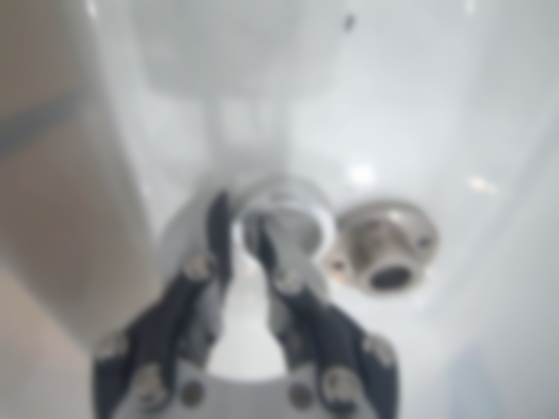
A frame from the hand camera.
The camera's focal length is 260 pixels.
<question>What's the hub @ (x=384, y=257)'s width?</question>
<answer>4.2 cm wide.</answer>
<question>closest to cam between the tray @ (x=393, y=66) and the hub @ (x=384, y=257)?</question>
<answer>The tray is closer.</answer>
